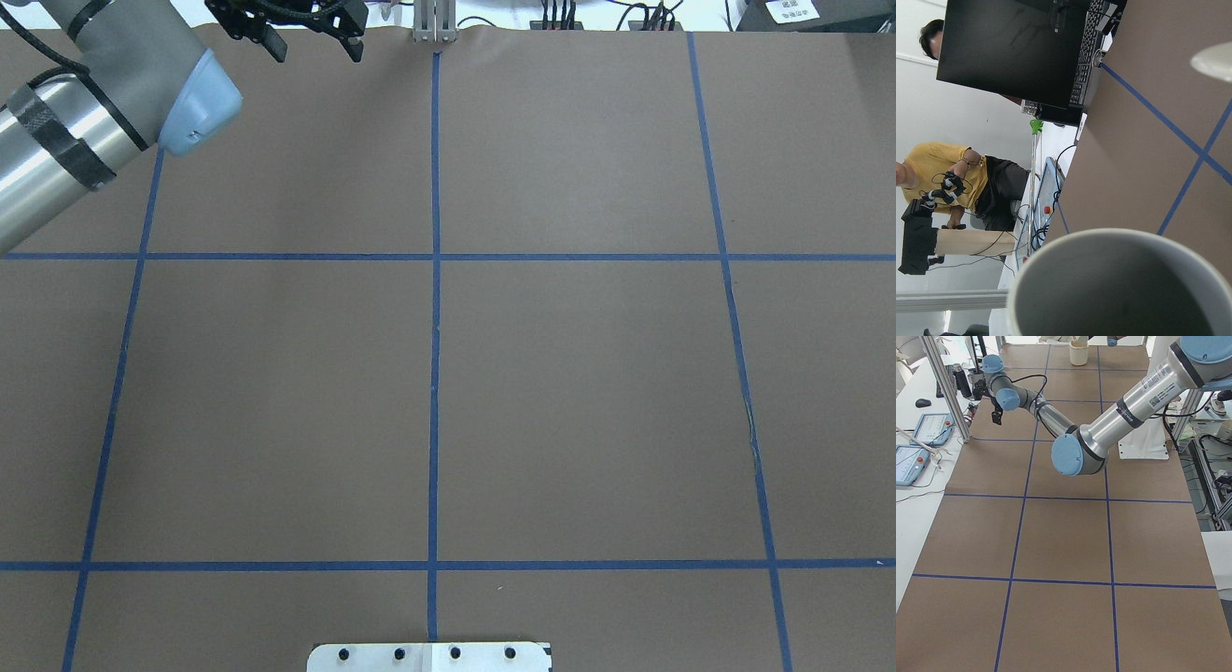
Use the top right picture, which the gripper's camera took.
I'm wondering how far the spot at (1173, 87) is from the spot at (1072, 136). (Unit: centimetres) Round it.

It's about 69 cm.

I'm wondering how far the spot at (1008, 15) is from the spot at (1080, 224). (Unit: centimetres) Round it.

It's about 51 cm.

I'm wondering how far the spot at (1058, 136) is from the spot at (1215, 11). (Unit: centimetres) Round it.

It's about 92 cm.

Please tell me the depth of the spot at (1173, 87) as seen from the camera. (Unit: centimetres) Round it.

Approximately 49 cm.

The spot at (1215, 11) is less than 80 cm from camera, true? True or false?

True

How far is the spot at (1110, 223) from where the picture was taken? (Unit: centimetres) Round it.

I'd say 63 cm.

